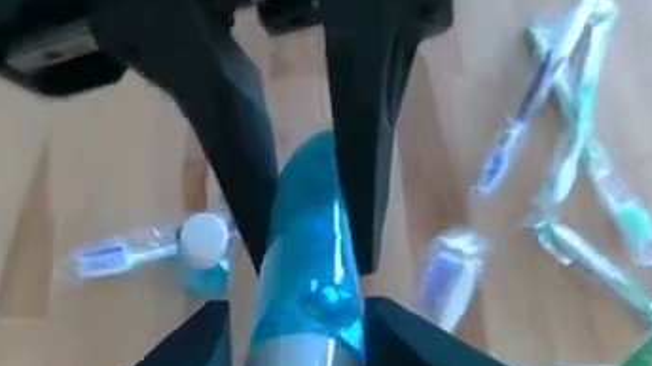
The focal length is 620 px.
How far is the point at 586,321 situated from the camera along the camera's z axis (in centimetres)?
40.6

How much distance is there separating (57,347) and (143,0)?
0.26 meters

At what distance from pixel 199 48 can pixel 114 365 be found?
0.25 meters

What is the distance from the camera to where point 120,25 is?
0.15 meters

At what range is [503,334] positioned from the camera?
39.1 centimetres

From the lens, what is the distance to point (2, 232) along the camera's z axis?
34.6cm

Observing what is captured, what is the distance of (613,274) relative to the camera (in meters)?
0.41

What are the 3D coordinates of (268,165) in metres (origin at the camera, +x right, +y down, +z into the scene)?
(-0.015, -0.004, 0.155)

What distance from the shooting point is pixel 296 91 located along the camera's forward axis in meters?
0.42

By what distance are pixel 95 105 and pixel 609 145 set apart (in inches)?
14.09

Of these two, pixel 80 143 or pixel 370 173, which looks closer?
pixel 370 173

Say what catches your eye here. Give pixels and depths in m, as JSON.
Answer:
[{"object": "short toothbrush", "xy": [135, 256], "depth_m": 0.358}]

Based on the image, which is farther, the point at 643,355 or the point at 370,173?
the point at 643,355

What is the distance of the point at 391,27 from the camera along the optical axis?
135 millimetres

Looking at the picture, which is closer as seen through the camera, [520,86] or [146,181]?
[146,181]

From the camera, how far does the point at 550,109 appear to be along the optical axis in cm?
46.2

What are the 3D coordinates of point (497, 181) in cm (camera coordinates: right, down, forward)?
(11.3, -0.1, 43.0)
